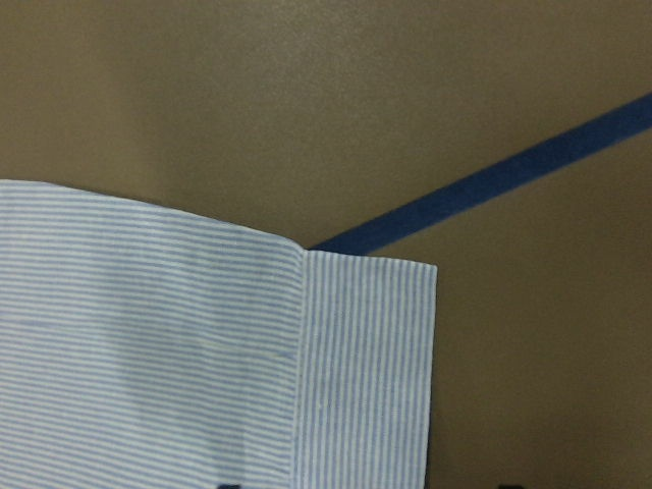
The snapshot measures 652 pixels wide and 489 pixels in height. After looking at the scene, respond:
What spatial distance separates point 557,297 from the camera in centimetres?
15.3

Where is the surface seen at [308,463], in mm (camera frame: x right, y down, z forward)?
(-6, 75, 160)

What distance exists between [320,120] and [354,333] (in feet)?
0.247

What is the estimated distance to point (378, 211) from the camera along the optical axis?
0.539ft

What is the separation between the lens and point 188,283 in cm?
17.3

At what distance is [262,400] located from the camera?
16.6 centimetres

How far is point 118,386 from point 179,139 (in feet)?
0.312

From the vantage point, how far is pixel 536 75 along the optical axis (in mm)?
155

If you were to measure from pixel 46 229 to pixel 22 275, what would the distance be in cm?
2.1

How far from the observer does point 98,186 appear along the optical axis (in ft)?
0.594

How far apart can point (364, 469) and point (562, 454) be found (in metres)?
0.065

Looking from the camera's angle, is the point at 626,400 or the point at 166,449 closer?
the point at 626,400

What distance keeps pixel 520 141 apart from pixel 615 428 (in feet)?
0.320

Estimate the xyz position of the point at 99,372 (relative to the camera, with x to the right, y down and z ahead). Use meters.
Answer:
(-0.086, 0.049, 0.177)

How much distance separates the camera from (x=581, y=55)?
0.153 metres

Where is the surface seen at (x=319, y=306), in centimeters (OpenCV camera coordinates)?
(-0.3, 2.2, 16.1)

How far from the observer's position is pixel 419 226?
162mm

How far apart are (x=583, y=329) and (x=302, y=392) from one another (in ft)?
0.311

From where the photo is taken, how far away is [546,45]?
0.508ft
